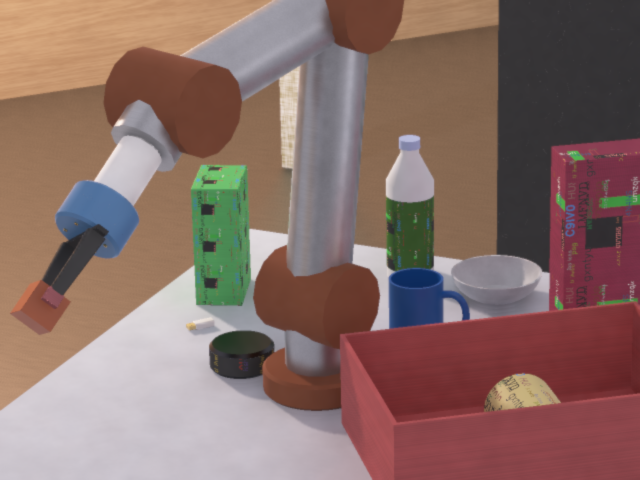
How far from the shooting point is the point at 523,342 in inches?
111.51

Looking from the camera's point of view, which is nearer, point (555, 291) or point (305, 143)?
point (305, 143)

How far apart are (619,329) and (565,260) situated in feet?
0.396

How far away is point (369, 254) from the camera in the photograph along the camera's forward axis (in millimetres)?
3343

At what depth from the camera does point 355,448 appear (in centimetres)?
275.5

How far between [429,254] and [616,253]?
1.251ft

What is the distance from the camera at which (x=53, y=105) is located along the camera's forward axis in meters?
5.993

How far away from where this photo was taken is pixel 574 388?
2.872m

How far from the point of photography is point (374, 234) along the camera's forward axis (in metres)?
5.073

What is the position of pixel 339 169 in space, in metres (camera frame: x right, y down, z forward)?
(0.024, -0.086, 2.789)

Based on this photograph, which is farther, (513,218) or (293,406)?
(513,218)

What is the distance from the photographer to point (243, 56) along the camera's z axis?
2.647 m

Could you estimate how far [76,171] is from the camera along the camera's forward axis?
5.506 meters

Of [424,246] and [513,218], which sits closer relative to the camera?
[424,246]

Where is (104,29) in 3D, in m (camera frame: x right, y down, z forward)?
(-0.576, -0.563, 6.107)

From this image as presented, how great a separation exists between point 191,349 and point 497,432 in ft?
1.966

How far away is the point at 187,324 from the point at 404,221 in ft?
1.137

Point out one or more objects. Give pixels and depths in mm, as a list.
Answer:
- can (240, 354): 2936 mm
- plug (201, 324): 3097 mm
